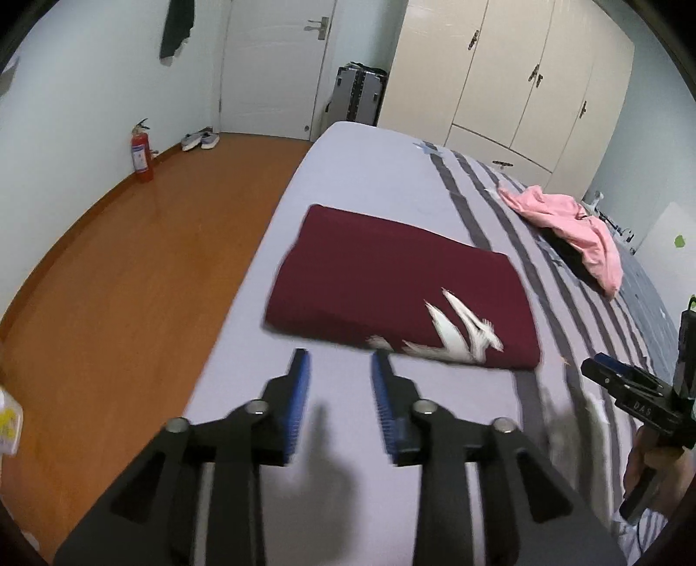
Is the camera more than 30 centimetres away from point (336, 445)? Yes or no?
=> no
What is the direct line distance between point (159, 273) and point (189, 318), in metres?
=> Looks like 0.272 metres.
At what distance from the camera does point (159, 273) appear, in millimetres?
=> About 866 millimetres.
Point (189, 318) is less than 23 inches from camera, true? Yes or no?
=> no
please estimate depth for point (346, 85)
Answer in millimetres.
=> 1188 millimetres from the camera.
